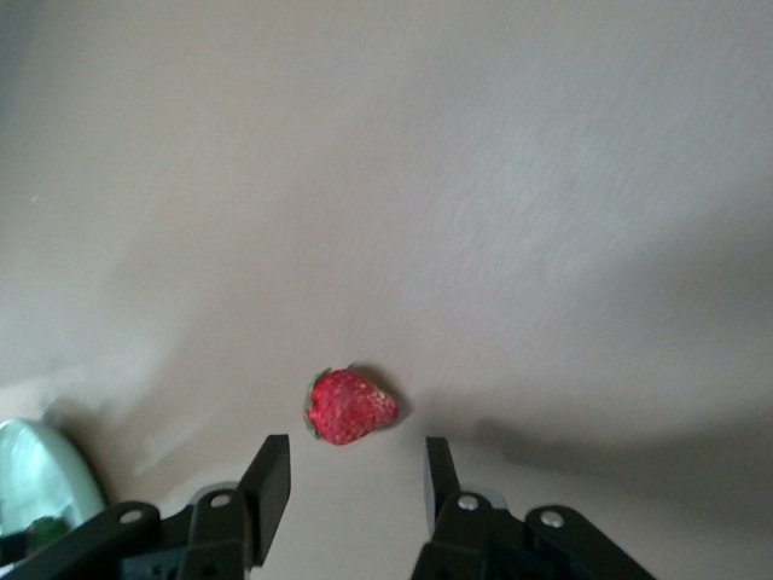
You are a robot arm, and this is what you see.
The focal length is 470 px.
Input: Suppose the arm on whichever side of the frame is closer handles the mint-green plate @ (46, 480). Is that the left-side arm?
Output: Yes
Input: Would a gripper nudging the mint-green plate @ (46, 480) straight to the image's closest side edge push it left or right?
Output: Left
